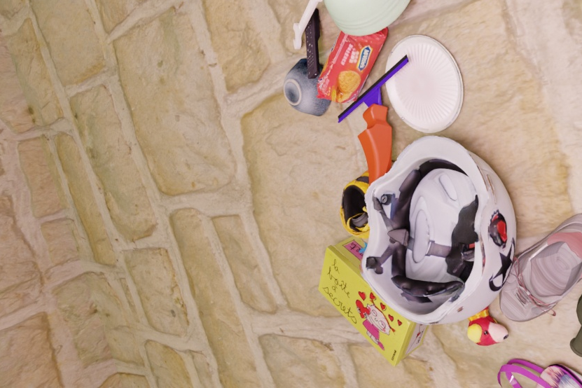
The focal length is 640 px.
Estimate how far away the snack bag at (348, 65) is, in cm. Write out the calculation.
Edges: (377, 32), (342, 103)
True span parallel to the image plane ≈ 13.2 cm
Span in pixels = √((377 − 342)² + (103 − 32)²) = 79 px
Depth = focal length × true span ÷ span in pixels = 640 × 13.2 ÷ 79 = 106.9 cm
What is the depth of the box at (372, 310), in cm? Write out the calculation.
Edges: (327, 246), (408, 354)
True span parallel to the image plane ≈ 24.9 cm
Span in pixels = √((408 − 327)² + (354 − 246)²) = 135 px
Depth = focal length × true span ÷ span in pixels = 640 × 24.9 ÷ 135 = 118.0 cm
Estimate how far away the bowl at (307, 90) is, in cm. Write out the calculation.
Edges: (293, 66), (322, 115)
True span parallel to the image plane ≈ 10.6 cm
Span in pixels = √((322 − 293)² + (115 − 66)²) = 57 px
Depth = focal length × true span ÷ span in pixels = 640 × 10.6 ÷ 57 = 119.0 cm
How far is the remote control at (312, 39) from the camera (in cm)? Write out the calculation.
Edges: (314, 9), (314, 78)
True span parallel to the image plane ≈ 12.0 cm
Span in pixels = 78 − 9 = 69 px
Depth = focal length × true span ÷ span in pixels = 640 × 12.0 ÷ 69 = 111.3 cm
